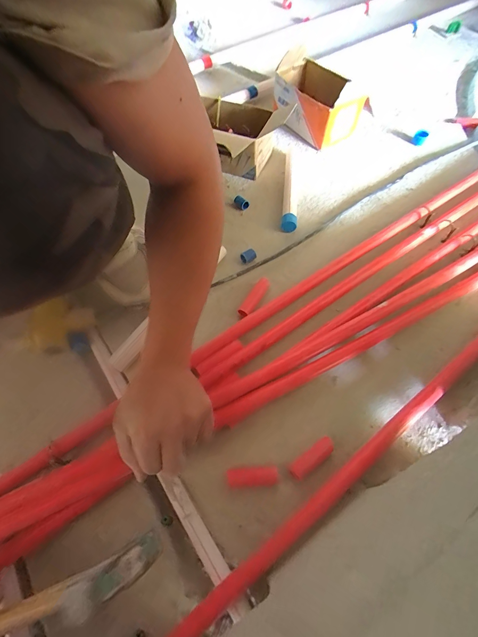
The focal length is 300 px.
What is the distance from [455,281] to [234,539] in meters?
0.479

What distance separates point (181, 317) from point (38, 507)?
0.263 m

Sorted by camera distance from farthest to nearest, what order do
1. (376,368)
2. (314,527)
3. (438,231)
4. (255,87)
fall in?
(255,87)
(438,231)
(376,368)
(314,527)

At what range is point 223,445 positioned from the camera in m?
0.375

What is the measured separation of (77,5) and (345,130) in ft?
2.021

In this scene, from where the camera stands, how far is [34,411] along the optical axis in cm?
41.1

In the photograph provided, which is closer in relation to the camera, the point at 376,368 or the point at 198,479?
the point at 198,479

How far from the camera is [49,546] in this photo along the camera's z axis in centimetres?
33.8

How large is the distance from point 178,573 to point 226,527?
0.067 m

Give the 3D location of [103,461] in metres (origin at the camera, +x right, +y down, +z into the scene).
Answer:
(-0.150, 0.158, 0.329)

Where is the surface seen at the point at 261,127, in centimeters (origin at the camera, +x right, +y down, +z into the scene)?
(4.4, -37.7, 58.7)

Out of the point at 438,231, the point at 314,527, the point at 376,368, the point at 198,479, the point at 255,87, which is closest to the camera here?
the point at 314,527

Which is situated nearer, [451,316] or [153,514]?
[153,514]

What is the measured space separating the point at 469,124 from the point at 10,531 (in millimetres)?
1132

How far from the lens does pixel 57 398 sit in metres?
0.416

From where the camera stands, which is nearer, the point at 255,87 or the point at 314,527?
the point at 314,527

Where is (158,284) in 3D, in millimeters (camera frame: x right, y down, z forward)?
(-94, -39, 347)

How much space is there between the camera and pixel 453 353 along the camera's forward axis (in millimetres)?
425

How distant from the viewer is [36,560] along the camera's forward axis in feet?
1.096

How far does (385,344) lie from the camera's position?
1.425 feet

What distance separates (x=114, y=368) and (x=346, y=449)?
0.334m

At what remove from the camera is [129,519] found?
344 mm

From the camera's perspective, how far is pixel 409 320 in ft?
1.442
